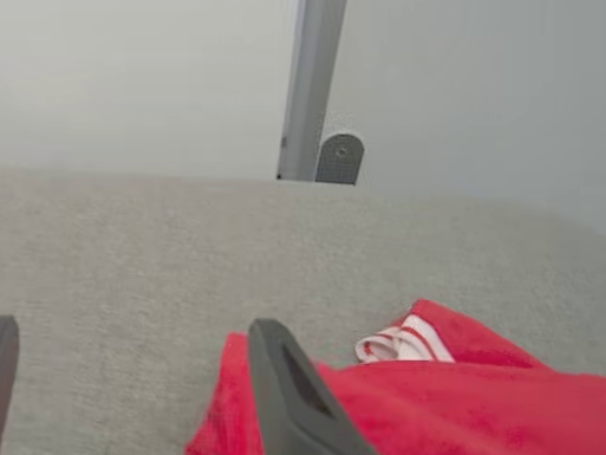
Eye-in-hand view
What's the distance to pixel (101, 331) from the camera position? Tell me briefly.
Looking through the camera, pixel (101, 331) is about 0.288 metres away.
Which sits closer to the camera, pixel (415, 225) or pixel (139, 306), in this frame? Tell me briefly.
Of pixel (415, 225) and pixel (139, 306), nearest the camera position is pixel (139, 306).
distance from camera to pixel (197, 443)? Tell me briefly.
The estimated depth of pixel (197, 443) from the camera is 0.250 metres.
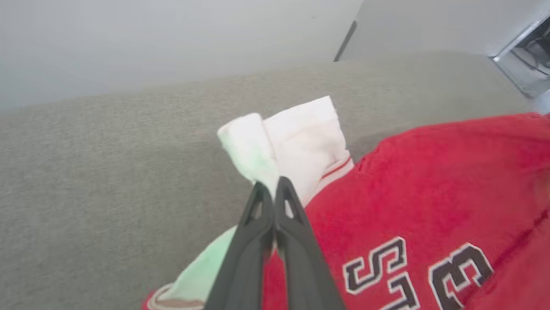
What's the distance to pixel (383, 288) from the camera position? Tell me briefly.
Looking through the camera, pixel (383, 288) is about 0.214 metres away.
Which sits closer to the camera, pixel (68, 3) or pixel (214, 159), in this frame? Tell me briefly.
Of pixel (68, 3) and pixel (214, 159), nearest the camera position is pixel (214, 159).
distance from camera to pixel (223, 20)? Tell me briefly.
The estimated depth of pixel (223, 20) from the camera is 0.413 metres.
